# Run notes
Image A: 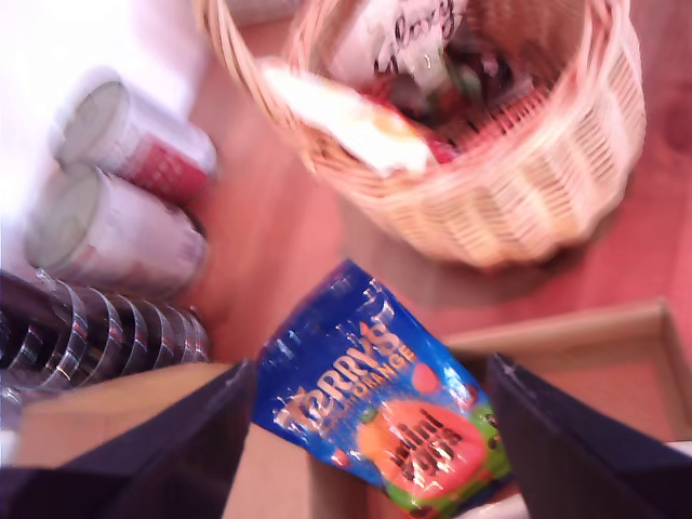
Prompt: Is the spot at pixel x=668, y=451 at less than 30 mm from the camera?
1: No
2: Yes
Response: 1

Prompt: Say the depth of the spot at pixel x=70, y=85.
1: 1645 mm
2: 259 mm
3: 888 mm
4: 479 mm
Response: 4

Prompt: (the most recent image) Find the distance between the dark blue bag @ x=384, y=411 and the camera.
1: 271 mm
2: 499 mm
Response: 1

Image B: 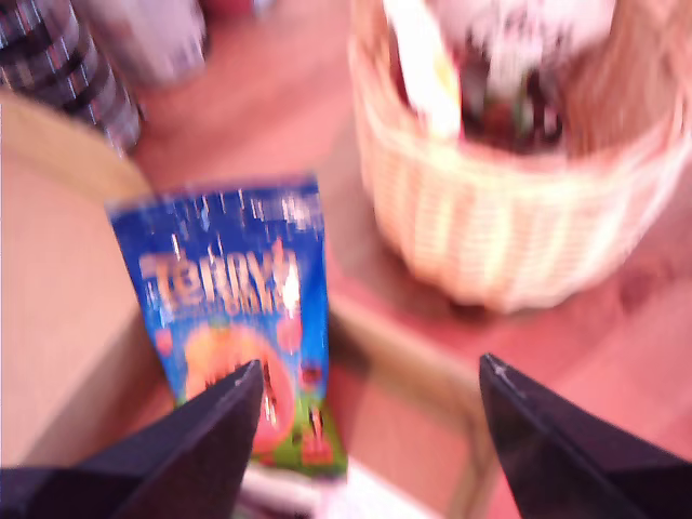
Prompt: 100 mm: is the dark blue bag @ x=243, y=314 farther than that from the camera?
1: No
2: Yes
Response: 2

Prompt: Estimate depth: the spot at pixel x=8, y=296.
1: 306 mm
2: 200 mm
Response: 1

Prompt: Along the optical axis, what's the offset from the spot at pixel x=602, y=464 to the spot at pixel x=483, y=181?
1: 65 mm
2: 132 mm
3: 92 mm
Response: 2

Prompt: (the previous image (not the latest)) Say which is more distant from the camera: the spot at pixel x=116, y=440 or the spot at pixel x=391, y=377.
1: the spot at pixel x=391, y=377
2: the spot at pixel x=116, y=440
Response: 1

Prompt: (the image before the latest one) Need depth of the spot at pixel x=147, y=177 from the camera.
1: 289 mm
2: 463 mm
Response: 2

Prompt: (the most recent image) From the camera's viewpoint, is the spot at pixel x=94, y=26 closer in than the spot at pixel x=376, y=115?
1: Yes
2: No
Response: 2

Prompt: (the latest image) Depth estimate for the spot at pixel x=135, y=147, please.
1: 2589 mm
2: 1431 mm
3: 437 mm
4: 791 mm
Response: 3

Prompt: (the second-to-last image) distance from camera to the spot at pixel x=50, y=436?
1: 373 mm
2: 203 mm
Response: 1

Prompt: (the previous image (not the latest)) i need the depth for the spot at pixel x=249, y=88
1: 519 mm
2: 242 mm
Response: 2

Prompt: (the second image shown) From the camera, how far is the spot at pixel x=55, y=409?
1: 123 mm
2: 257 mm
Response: 2

